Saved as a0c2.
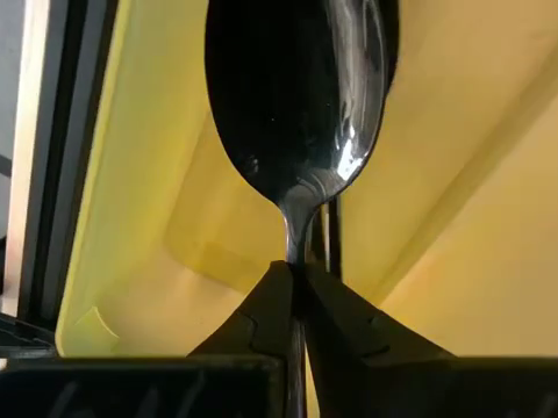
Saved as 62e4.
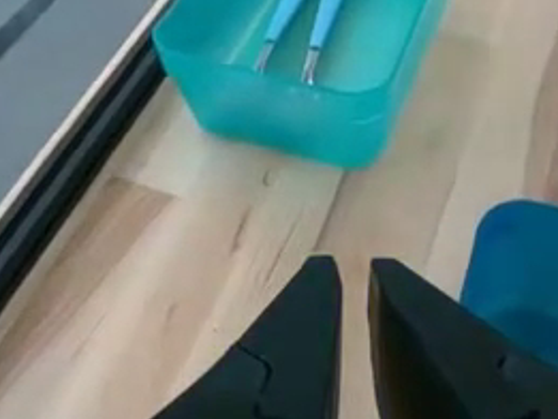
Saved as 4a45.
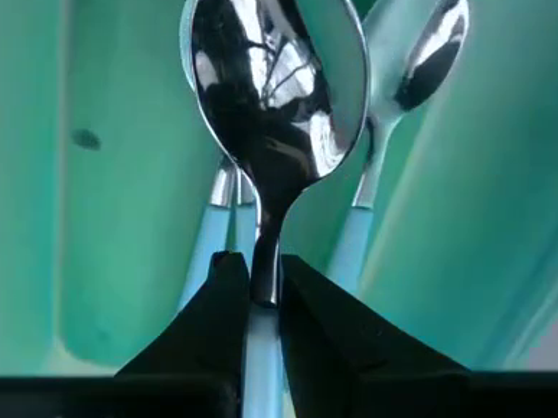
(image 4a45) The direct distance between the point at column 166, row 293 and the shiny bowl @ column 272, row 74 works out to 11.2cm.
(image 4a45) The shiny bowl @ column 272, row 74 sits 9.1cm from the camera.
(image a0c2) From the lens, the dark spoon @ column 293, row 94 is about 9.1cm away.
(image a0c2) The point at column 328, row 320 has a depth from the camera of 7.4cm.
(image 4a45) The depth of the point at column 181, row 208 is 16.1cm.
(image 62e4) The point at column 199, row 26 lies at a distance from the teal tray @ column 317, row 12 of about 8.8cm.
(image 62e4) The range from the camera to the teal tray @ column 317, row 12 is 43.6cm.
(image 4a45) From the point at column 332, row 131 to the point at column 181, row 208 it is 7.9cm.
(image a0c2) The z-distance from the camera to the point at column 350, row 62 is 8.5cm.
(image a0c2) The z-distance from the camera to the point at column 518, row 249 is 15.7cm.
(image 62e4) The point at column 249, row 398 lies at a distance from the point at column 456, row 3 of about 41.6cm.
